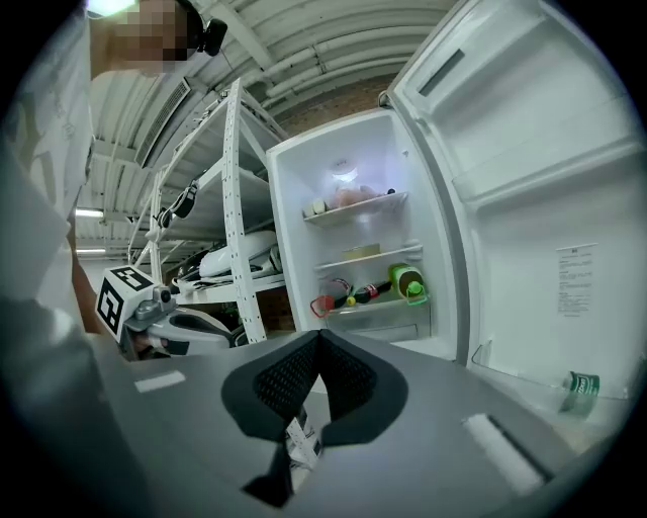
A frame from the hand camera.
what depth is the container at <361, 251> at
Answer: 22.4 inches
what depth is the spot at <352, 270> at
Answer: 32.0 inches
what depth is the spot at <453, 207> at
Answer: 9.9 inches
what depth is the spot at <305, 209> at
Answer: 23.3 inches
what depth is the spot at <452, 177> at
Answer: 9.1 inches
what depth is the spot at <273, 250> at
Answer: 26.9 inches
